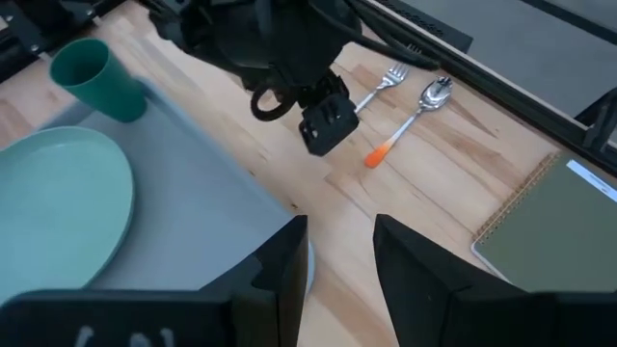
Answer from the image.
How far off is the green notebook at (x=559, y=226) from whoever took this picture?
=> 357 mm.
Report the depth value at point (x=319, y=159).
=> 425 mm.
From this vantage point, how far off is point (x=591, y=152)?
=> 381 mm.
